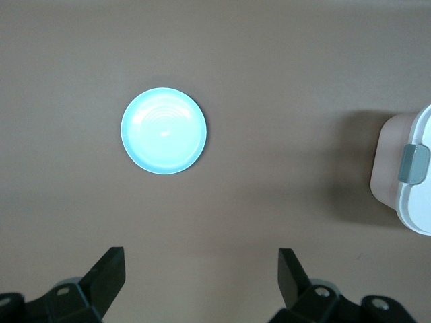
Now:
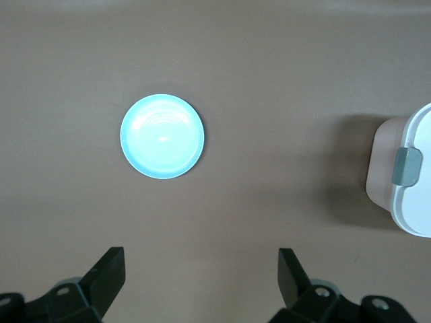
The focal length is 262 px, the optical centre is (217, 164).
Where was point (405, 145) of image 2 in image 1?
[413, 142]
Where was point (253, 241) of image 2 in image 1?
[255, 238]
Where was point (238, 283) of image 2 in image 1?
[240, 280]
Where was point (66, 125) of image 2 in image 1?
[65, 119]
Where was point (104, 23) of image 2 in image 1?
[105, 14]
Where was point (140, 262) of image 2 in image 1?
[141, 258]
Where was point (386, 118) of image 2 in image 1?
[393, 114]
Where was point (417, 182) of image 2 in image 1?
[424, 179]
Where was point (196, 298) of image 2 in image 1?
[197, 294]
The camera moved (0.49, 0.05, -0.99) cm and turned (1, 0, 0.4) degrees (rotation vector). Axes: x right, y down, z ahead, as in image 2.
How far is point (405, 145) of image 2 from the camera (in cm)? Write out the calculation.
Same point in image 1: (413, 142)
Lens distortion: small
Without the rotation = (413, 142) rotated by (-1, 0, -0.4) degrees = (413, 145)
Parallax in x = 413 - 405 = 8 px, too small to triangulate
Estimated depth: about 43.7 cm
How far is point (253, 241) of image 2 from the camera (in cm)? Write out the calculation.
Same point in image 1: (255, 238)
Lens distortion: small
Without the rotation = (255, 238) rotated by (-1, 0, -0.4) degrees = (256, 243)
Parallax in x = 256 - 253 = 3 px, too small to triangulate
Estimated depth: about 61.7 cm
